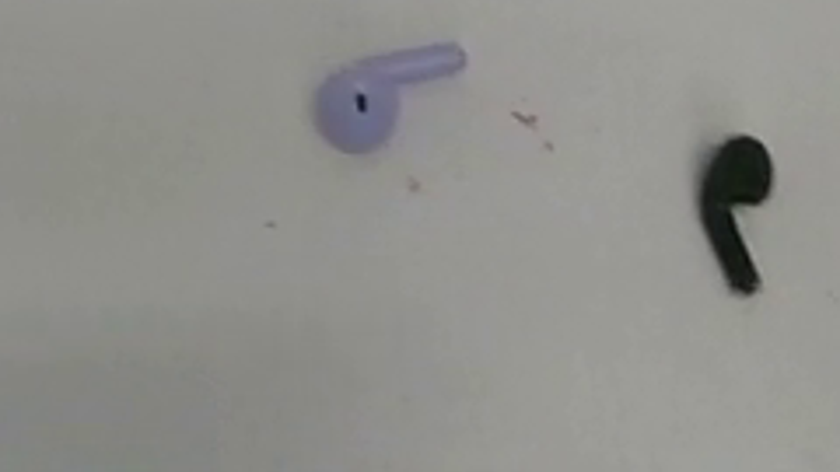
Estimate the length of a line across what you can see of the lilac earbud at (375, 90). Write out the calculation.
Actual span ≈ 2.8 cm
Endpoints: (325, 137), (423, 47)
Apparent span = √((423 - 325)² + (137 - 47)²) = 133 px
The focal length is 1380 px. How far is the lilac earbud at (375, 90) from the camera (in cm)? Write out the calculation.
Distance from the camera = focal length × actual span / apparent span = 1380 × 2.8 / 133 = 29.1 cm
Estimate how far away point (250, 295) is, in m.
0.267
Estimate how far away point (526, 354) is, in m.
0.276
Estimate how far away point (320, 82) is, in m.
0.277
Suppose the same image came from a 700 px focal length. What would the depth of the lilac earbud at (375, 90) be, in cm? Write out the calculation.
Distance from the camera = focal length × actual span / apparent span = 700 × 2.8 / 133 = 14.7 cm
